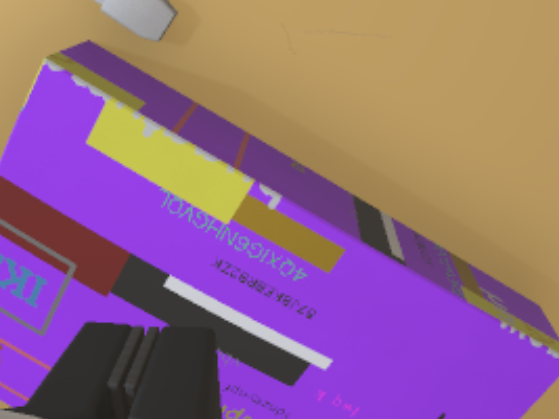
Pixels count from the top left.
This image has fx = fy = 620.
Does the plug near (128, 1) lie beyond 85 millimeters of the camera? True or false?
true
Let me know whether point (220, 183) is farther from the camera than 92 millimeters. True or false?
true
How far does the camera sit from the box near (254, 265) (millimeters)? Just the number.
194
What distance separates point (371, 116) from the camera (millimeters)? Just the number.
217
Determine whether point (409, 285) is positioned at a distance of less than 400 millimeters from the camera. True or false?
true
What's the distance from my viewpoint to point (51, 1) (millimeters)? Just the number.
205
